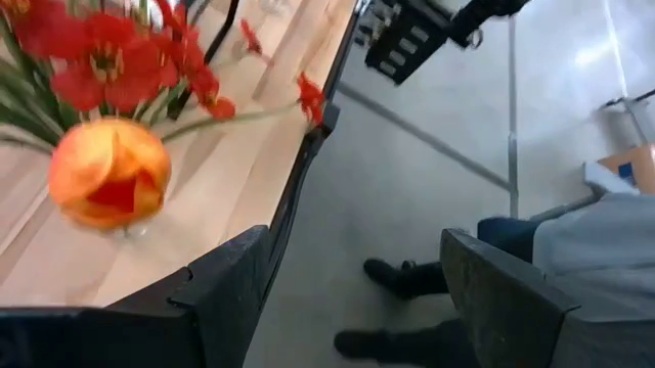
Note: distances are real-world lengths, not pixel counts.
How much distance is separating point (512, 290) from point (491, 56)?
2.767 metres

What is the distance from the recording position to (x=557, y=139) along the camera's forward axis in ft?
7.798

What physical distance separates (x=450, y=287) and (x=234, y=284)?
0.064 m

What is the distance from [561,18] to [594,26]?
503mm

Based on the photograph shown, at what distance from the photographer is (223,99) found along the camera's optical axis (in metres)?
0.202

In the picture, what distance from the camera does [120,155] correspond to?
0.727 ft

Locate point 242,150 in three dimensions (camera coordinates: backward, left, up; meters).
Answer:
(-0.428, 0.113, 0.047)

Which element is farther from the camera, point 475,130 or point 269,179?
point 475,130

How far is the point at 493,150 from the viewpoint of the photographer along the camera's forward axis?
2.031 m

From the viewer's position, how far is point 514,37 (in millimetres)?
2627

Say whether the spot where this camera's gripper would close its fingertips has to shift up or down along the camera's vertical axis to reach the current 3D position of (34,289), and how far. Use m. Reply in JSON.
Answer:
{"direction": "down", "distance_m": 0.074}

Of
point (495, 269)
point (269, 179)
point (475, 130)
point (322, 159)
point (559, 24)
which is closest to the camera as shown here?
point (495, 269)

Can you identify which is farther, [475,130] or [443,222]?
[475,130]

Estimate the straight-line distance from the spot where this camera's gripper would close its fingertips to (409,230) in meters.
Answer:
1.486

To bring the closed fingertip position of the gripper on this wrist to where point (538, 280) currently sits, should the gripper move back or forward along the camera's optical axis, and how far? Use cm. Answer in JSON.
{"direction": "back", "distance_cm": 3.9}

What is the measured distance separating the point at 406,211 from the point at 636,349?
1561 mm

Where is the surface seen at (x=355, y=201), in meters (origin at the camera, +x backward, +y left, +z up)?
(-1.473, -0.115, -0.065)

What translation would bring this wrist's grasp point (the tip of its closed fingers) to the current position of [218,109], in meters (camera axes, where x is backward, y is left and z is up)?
(-0.088, 0.077, 0.065)

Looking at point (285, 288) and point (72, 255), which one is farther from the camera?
point (285, 288)

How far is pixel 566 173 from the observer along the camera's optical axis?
7.457ft

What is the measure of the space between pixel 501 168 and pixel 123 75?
2.168 m

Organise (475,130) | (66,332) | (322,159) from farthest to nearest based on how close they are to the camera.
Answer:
(475,130) → (322,159) → (66,332)

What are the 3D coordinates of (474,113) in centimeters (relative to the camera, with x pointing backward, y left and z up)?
(-208.2, -91.2, 46.2)

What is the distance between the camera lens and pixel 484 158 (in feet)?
6.444

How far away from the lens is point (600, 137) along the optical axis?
2.630 metres

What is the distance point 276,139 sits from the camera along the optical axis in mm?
454

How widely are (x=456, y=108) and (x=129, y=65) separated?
2.102m
